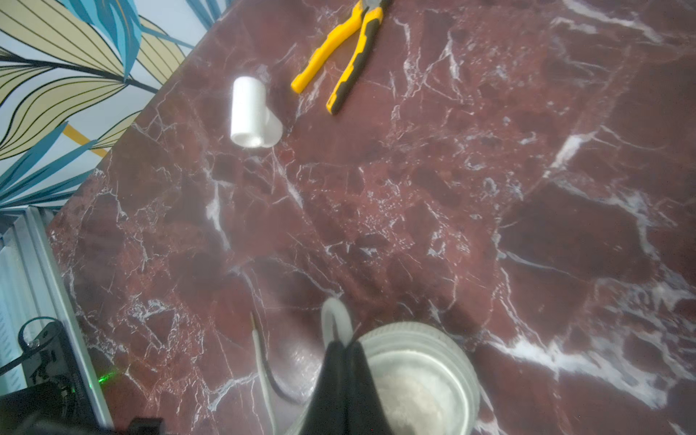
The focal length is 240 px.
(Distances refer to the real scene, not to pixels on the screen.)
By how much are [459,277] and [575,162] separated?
137 millimetres

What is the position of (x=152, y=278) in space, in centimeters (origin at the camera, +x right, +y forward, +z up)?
(-24.7, 31.7, -7.9)

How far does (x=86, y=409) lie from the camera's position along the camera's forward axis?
0.983ft

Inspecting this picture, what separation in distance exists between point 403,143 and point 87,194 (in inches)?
19.08

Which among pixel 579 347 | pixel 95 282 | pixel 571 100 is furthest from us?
pixel 95 282

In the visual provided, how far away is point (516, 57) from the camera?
9.54 inches

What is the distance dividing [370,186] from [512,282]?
0.150 metres

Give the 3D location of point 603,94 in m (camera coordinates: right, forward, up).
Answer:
(0.232, 0.216, 0.099)

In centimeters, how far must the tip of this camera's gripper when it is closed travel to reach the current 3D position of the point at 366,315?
14.9

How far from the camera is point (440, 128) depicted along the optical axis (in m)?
0.250

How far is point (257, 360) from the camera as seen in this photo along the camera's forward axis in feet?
0.848

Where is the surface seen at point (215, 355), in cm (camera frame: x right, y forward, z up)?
(-14.1, 27.3, -14.8)

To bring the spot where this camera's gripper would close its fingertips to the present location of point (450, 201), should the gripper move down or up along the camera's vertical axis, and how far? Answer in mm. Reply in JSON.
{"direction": "up", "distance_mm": 62}

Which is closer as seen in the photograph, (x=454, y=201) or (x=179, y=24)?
(x=454, y=201)

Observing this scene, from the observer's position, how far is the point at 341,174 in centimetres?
27.1

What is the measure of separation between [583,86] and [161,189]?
493 millimetres

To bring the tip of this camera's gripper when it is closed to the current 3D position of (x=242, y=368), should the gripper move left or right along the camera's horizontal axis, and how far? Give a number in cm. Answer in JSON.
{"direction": "left", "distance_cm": 10.7}

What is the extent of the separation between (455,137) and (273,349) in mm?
276

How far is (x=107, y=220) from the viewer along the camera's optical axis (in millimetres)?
361

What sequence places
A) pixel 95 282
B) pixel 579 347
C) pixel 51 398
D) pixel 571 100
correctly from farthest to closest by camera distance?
pixel 95 282 > pixel 51 398 > pixel 571 100 > pixel 579 347

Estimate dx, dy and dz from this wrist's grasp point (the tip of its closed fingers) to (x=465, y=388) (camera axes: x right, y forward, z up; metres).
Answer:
(0.084, 0.071, -0.060)

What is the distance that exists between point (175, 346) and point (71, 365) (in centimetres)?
16.1

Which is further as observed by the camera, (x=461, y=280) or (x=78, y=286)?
(x=78, y=286)

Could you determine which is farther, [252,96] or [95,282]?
[95,282]

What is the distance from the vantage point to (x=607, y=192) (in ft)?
0.665

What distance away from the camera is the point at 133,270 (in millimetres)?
329

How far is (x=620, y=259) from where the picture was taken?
0.631 feet
